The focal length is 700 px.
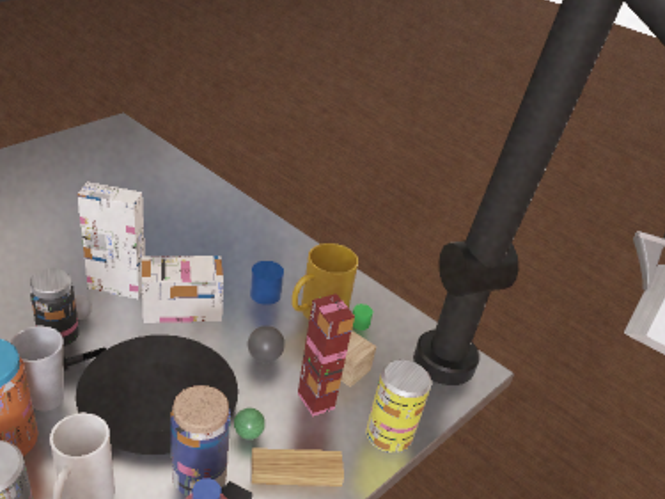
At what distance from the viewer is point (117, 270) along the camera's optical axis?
110.7 cm

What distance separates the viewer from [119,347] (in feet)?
3.35

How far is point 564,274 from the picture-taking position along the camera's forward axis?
2.50 metres

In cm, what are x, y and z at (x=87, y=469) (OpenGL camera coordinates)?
(-27.7, -24.8, -76.2)

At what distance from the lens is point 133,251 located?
3.542 feet

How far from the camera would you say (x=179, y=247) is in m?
1.26

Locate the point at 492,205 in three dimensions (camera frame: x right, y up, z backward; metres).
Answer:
(0.199, 0.054, -0.911)

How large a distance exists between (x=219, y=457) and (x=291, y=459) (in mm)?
118

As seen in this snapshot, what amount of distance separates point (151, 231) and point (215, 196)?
17.6 cm

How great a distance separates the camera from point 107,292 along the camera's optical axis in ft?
3.73

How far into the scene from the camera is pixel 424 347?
3.575 feet

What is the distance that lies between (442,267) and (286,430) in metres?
0.32

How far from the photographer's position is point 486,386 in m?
1.09
